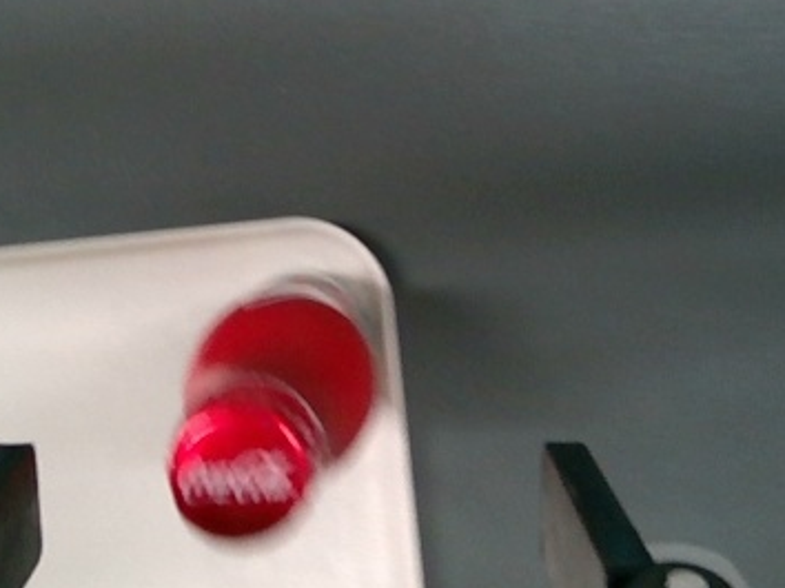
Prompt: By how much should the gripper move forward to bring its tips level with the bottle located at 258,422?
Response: 1.5cm.

